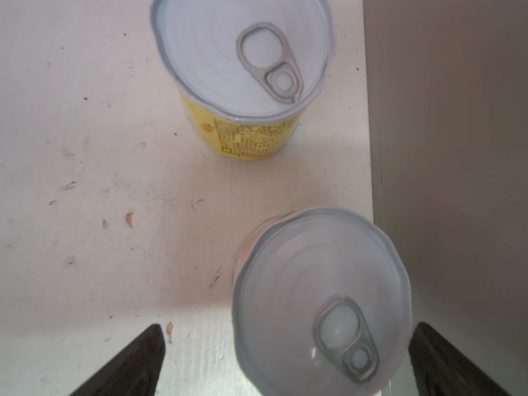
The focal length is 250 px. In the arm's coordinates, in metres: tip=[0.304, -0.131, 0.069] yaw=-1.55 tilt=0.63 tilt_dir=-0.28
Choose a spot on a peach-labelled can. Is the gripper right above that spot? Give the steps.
Peach-labelled can: pixel (321, 311)
Spot straight below the gripper: (283, 342)
Error right in the image ≈ 0.015 m
Error up in the image ≈ 0.010 m
Image right, in the arm's axes = (cos(yaw), sin(yaw)) = (cos(-1.55), sin(-1.55)) = (0.021, -1.000)
Image up, in the arm's axes = (-sin(yaw), cos(yaw)) = (1.000, 0.021)
Move = error right * image right + error up * image up = 0.015 * (0.021, -1.000) + 0.010 * (1.000, 0.021) = (0.010, -0.015) m
Goal = tip + move = (0.304, -0.131) + (0.010, -0.015) = (0.314, -0.146) m
Length of the move = sqrt(0.010^2 + (-0.015)^2) = 0.018 m
Lined up (within 0.02 m)? 0.018 < 0.02, so yes
